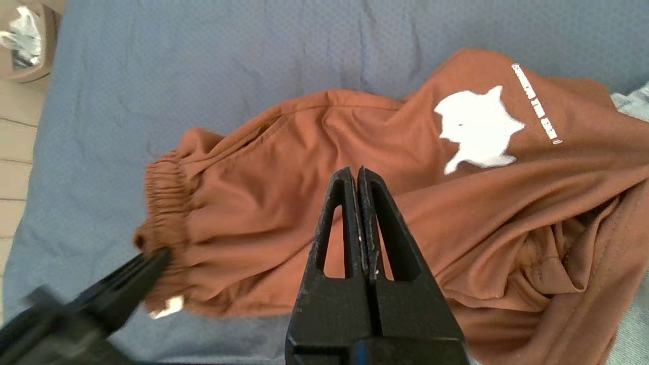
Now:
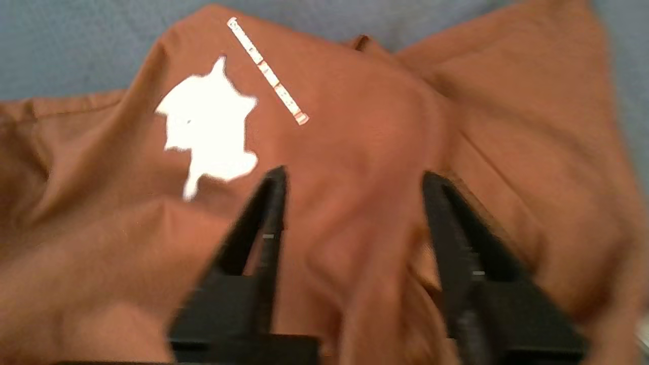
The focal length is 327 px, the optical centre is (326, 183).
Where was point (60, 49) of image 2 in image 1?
[131, 189]
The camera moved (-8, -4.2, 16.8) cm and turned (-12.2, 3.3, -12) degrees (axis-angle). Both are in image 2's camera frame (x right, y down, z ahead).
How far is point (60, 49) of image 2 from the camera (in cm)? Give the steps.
Same point in image 1: (131, 189)
Lens distortion: small
Without the rotation = (131, 189) rotated by (12.2, -3.3, 12) degrees = (108, 72)
Disparity in x = 108 − 60 = 48 px
Pixels from centre = 108 − 326 = -218 px
Depth = (focal length × move right − pixels from centre × move ahead) ÷ disparity = (327 × (-8) − (-218) × 16.8) ÷ 48 = (-2616 − (-3662.4)) ÷ 48 = 1046.4 ÷ 48 = 21.8 cm
